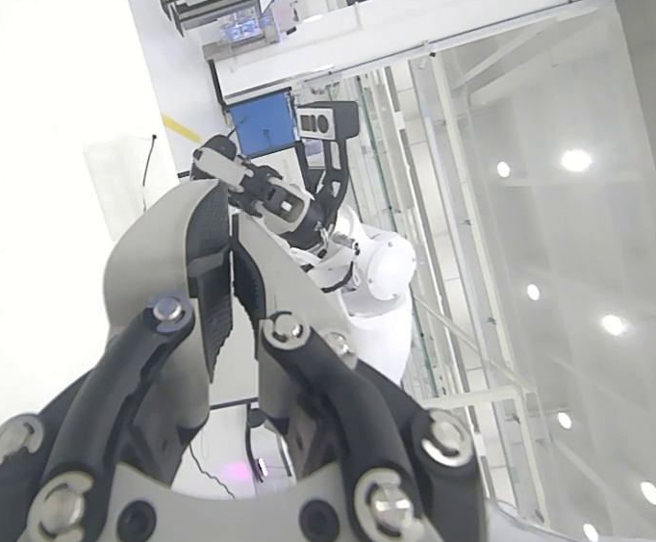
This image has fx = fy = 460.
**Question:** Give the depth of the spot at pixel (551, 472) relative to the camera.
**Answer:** 5.84 m

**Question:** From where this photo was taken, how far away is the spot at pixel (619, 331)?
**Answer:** 4.62 m

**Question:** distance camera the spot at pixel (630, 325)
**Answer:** 4.49 m

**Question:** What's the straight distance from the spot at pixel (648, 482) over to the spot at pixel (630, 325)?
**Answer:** 1.49 m

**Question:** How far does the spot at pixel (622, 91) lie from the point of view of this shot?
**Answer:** 3.85 m

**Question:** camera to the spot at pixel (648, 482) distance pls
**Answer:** 4.83 m

